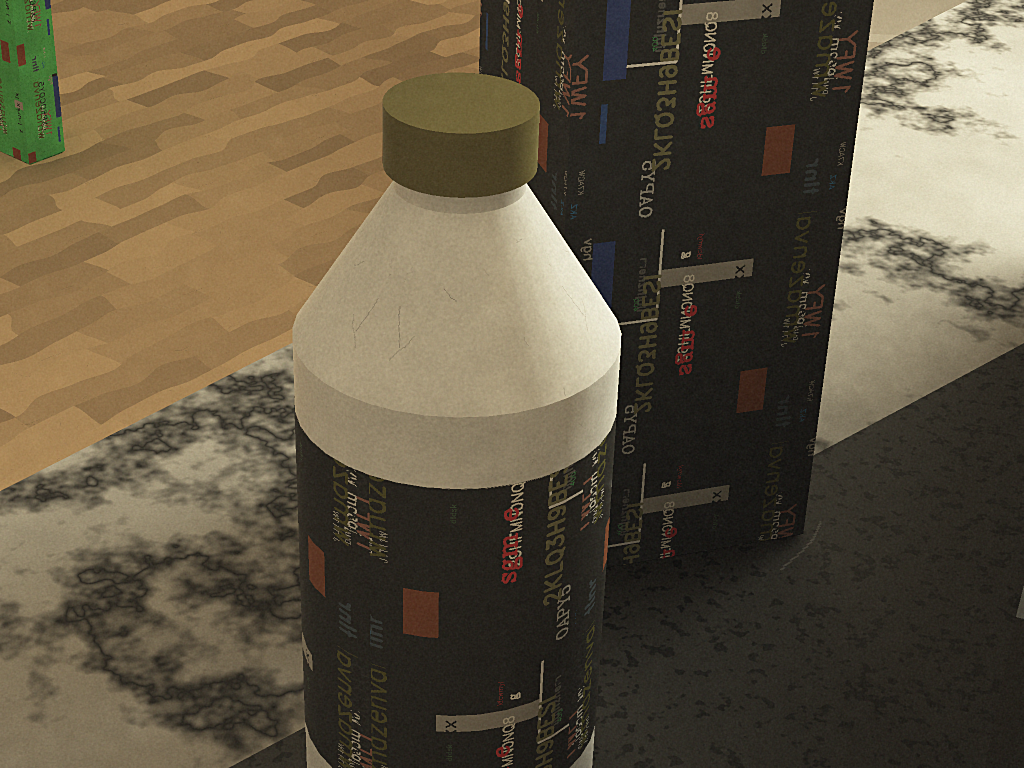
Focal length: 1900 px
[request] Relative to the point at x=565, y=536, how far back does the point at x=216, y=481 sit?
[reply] Around 157 millimetres, I think.
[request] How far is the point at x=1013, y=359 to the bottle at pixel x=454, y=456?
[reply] Straight line: 306 millimetres.
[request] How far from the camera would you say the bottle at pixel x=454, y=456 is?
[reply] Somewhere near 364 millimetres.
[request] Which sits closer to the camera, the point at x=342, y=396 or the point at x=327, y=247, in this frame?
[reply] Going with the point at x=342, y=396.
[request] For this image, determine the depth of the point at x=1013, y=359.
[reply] Estimated at 615 millimetres.
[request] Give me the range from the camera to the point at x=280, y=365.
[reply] 599 millimetres from the camera.
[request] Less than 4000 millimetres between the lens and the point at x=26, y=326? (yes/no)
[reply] Yes.
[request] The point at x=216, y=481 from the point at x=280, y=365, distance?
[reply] Close to 67 millimetres.
